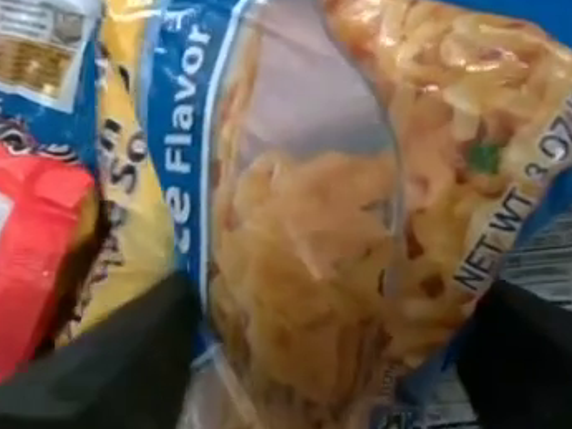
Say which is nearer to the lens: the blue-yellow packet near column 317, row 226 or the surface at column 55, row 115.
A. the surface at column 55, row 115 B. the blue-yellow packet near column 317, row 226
B
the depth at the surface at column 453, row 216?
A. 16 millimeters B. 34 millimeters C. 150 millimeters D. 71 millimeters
D
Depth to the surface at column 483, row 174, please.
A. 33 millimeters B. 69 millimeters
B
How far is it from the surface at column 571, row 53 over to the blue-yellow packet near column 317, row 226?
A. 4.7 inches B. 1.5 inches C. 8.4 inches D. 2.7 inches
B
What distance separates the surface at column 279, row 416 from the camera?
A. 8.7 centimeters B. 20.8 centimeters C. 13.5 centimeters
A
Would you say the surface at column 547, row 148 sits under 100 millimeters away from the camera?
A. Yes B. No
A
